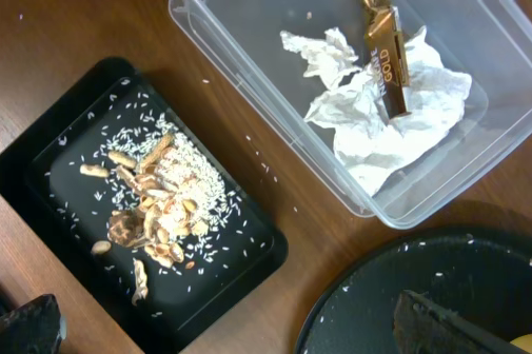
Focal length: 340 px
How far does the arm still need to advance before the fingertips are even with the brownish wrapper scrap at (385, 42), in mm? ~292 millimetres
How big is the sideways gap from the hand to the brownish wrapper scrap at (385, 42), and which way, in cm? right by 15.1 centimetres
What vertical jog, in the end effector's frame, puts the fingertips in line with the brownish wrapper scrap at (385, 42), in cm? up by 5.6 centimetres
